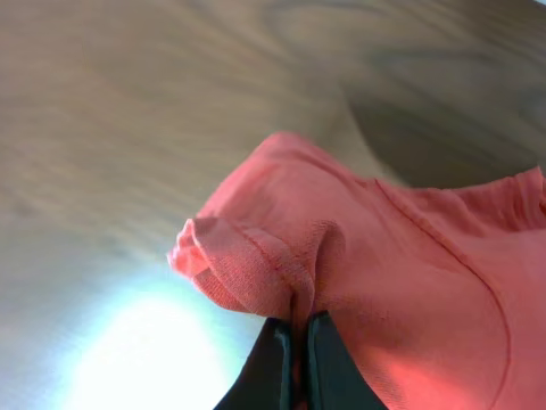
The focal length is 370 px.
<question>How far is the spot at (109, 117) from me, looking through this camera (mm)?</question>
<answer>331 millimetres.</answer>
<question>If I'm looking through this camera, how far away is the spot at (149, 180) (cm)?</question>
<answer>32.7 centimetres.</answer>
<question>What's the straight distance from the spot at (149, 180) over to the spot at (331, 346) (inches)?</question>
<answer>11.1 inches.</answer>
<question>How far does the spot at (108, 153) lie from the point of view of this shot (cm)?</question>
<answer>33.0 centimetres.</answer>
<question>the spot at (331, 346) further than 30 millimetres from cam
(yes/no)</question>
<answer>Yes.</answer>
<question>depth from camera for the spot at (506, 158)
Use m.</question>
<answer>0.312 metres.</answer>
